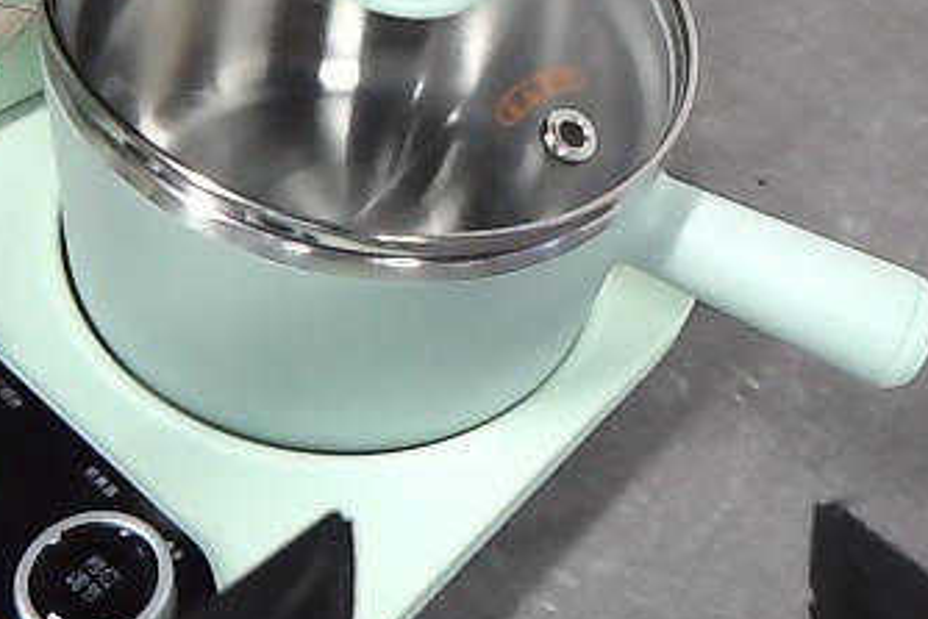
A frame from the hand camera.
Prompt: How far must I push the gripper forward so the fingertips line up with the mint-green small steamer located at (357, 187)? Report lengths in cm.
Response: Around 20.5cm.

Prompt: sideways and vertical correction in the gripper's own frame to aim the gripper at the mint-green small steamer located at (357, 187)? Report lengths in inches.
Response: 2.3in to the left / 1.2in down.

